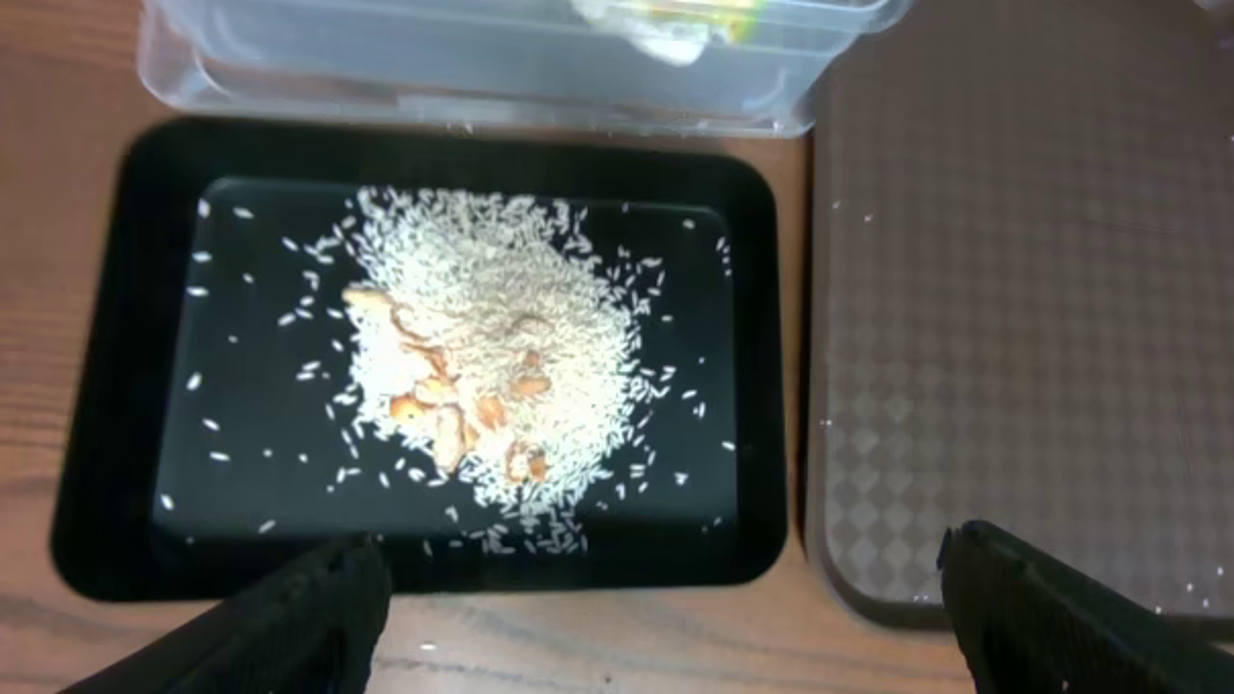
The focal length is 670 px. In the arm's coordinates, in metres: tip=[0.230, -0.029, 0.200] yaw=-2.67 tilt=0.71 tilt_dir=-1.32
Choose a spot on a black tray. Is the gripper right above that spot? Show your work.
Black tray: pixel (696, 533)
Going straight down, the gripper lands at: (569, 510)
Gap right in the image: about 0.059 m
Gap up in the image: about -0.010 m
Image right, in the arm's axes = (cos(yaw), sin(yaw)) = (cos(-2.67), sin(-2.67)) = (-0.891, -0.454)
Image up, in the arm's axes = (-sin(yaw), cos(yaw)) = (0.454, -0.891)
Move = gap right * image right + gap up * image up = 0.059 * (-0.891, -0.454) + (-0.010) * (0.454, -0.891) = (-0.057, -0.018) m
Goal = tip + move = (0.230, -0.029) + (-0.057, -0.018) = (0.173, -0.047) m
Length of the move = sqrt((-0.057)^2 + (-0.018)^2) = 0.060 m
Lined up (within 0.02 m)? 0.060 >= 0.02, so no
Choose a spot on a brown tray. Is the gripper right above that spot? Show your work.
Brown tray: pixel (1057, 294)
Going straight down, the gripper lands at: (569, 510)
Gap right in the image: about 0.261 m
Gap up in the image: about 0.114 m
Image right, in the arm's axes = (cos(yaw), sin(yaw)) = (cos(-2.67), sin(-2.67)) = (-0.891, -0.454)
Image up, in the arm's axes = (-sin(yaw), cos(yaw)) = (0.454, -0.891)
Move = gap right * image right + gap up * image up = 0.261 * (-0.891, -0.454) + 0.114 * (0.454, -0.891) = (-0.181, -0.220) m
Goal = tip + move = (0.230, -0.029) + (-0.181, -0.220) = (0.049, -0.249) m
Length of the move = sqrt((-0.181)^2 + (-0.220)^2) = 0.285 m
Lined up (within 0.02 m)? 0.285 >= 0.02, so no
